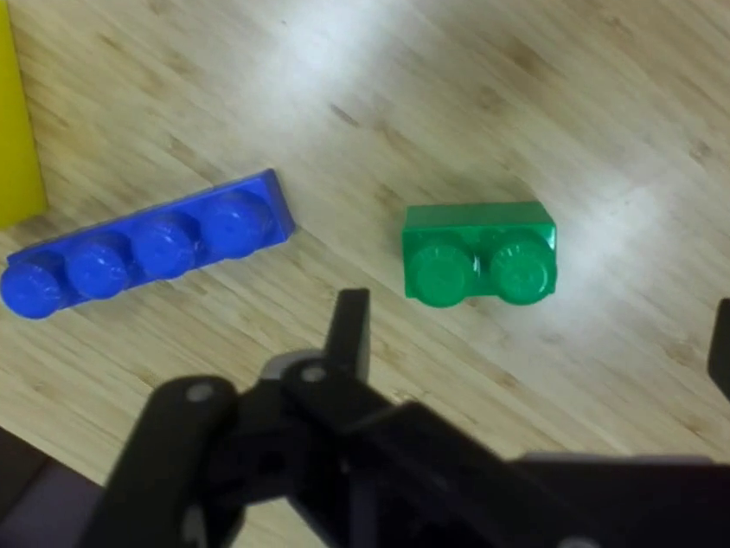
### which way does the four-studded blue block located at <226, 222> need to move to get to the thick green block located at <476, 246>? left or right?
right

### Check this for me: is the four-studded blue block located at <226, 222> narrower than 0.02 meters? Return a boolean.
false

### Is the thick green block located at <476, 246> wider than a width of 0.1 meters? Return a boolean.
false

